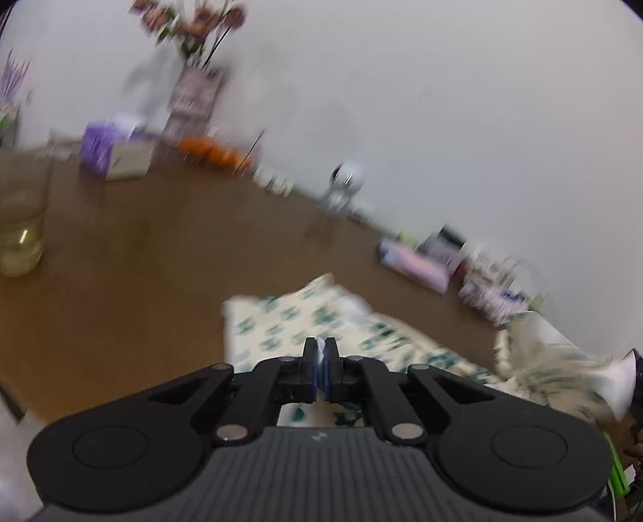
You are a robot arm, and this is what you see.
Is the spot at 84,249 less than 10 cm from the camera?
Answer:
no
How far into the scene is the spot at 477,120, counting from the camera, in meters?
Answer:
0.661
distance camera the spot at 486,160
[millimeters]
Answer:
700
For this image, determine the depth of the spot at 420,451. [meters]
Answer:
0.051
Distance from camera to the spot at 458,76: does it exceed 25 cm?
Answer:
yes
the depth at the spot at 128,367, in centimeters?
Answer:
19.4
